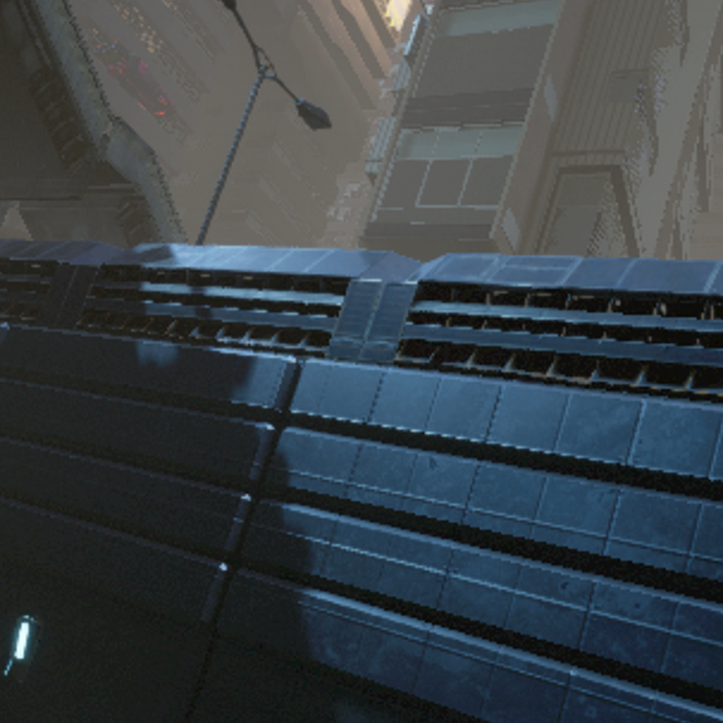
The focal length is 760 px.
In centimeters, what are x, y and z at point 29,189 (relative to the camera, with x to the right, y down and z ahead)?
(-859, -422, 2087)

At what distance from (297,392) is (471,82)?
27.9 m

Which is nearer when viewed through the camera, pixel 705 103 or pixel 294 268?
pixel 294 268

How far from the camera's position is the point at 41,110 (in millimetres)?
19349

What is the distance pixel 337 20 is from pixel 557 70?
111 feet

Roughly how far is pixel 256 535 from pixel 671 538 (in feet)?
15.5

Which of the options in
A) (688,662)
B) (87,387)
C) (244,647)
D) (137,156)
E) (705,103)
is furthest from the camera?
(705,103)

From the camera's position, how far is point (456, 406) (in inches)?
343

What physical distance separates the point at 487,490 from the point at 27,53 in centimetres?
1610

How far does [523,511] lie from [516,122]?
27234mm

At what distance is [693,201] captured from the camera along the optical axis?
168 feet

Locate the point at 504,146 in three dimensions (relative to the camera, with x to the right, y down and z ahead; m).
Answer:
(5.62, -8.09, 32.40)

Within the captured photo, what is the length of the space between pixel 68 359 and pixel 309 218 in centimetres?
5301

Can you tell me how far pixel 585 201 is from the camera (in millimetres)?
33472

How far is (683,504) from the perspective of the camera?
23.6 ft

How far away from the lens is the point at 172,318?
12.1 metres

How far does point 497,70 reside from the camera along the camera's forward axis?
34.3m

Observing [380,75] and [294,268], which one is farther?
[380,75]

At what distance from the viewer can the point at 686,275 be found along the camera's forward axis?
9.10 m

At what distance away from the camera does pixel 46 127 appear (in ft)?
64.1

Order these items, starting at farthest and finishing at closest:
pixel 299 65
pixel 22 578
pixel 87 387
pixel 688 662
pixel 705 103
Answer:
1. pixel 299 65
2. pixel 705 103
3. pixel 87 387
4. pixel 22 578
5. pixel 688 662

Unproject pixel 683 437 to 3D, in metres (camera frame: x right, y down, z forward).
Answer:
(3.14, 0.79, 7.48)

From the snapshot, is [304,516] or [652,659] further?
[304,516]
